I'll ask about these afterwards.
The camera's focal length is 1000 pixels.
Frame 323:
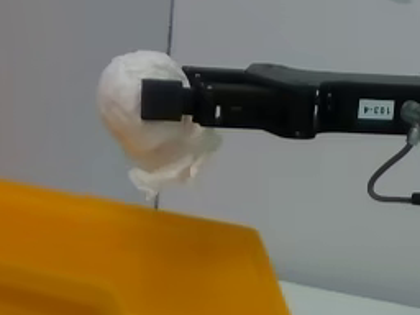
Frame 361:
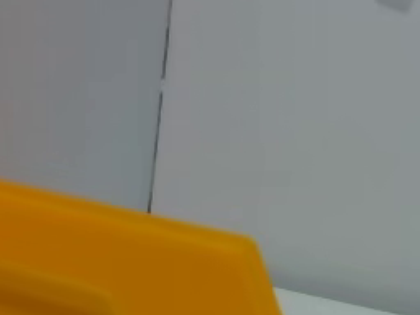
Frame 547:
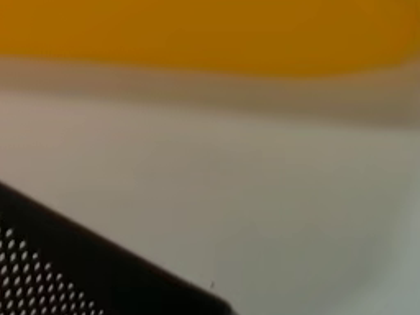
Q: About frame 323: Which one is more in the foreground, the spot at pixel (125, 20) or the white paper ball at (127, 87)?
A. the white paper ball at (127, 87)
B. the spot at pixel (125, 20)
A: A
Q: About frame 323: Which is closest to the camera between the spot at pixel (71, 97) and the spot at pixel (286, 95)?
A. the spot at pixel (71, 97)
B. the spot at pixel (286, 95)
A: B
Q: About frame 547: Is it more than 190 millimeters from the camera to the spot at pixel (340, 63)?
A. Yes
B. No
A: A
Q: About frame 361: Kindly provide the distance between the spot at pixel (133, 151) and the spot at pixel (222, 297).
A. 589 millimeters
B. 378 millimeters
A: B
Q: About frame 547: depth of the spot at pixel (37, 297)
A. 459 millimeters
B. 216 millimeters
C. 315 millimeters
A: B
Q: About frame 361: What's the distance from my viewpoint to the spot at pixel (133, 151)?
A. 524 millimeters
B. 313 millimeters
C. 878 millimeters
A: C
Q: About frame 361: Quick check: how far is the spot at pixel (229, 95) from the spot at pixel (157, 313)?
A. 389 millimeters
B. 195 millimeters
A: A
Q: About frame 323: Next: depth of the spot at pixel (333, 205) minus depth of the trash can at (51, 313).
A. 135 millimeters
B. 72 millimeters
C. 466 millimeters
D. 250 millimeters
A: C
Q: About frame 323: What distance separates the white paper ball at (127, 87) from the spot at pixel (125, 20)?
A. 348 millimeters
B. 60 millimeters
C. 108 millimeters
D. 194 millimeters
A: A
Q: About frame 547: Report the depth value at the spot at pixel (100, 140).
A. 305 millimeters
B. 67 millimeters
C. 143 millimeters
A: A
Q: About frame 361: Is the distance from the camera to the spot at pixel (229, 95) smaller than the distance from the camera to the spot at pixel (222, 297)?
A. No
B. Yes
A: A
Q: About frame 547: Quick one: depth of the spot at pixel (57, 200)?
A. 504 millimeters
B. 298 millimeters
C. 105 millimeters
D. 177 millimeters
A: B
